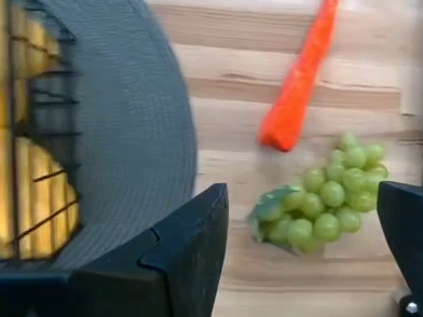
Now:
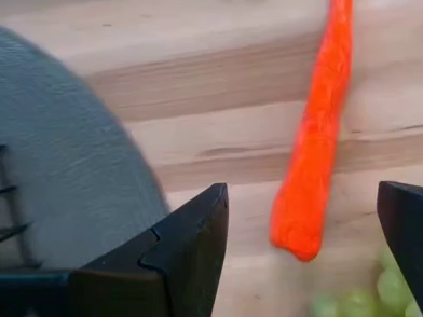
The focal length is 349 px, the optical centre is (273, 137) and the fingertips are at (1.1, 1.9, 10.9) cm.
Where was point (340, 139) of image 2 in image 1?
[315, 84]
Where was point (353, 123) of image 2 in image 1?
[324, 76]
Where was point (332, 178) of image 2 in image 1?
[306, 108]
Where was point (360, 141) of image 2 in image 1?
[327, 88]
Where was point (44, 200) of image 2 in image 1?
[98, 86]
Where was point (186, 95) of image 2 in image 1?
[220, 34]
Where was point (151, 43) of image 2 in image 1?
out of view
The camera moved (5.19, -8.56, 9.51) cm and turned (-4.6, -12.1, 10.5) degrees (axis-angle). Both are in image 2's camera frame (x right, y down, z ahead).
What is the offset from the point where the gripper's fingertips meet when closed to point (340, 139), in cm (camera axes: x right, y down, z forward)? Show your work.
Same point in image 1: (315, 84)
Lens distortion: small
Without the rotation = (315, 84) rotated by (4.6, 12.1, -10.5) degrees = (380, 37)
Disparity in y = 37 − 139 = -102 px
Pixels from centre = 37 − 137 = -100 px
Depth = (focal length × move down − pixels from centre × move ahead) / disparity = (349 × (-8.56) − (-100) × 9.51) / (-102) = (-2987.44 − (-951)) / (-102) = -2036.44 / (-102) = 20.0 cm
Right of the camera = (x − centre x) × depth / focal length = (340 − 273) × 20.0 / 349 = 3.8 cm
Down from the camera = (y − centre y) × depth / focal length = (139 − 137) × 20.0 / 349 = 0.1 cm
Offset = (right, down, depth) − fingertips = (3.8, 0.1, 20.0) − (1.1, 1.9, 10.9) = (2.7, -1.8, 9.1) cm
Between the fingers? no
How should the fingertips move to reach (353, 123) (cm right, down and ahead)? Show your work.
Same point in image 1: (324, 76)
Lens distortion: small
Without the rotation = (324, 76) rotated by (4.6, 12.1, -10.5) degrees = (388, 27)
Disparity in y = 27 − 123 = -96 px
Pixels from centre = 27 − 137 = -110 px
Depth = (focal length × move down − pixels from centre × move ahead) / disparity = (349 × (-8.56) − (-110) × 9.51) / (-96) = (-2987.44 − (-1046.1)) / (-96) = -1941.34 / (-96) = 20.2 cm
Right of the camera = (x − centre x) × depth / focal length = (353 − 273) × 20.2 / 349 = 4.6 cm
Down from the camera = (y − centre y) × depth / focal length = (123 − 137) × 20.2 / 349 = -0.8 cm
Offset = (right, down, depth) − fingertips = (4.6, -0.8, 20.2) − (1.1, 1.9, 10.9) = (3.5, -2.7, 9.3) cm
Between the fingers? no
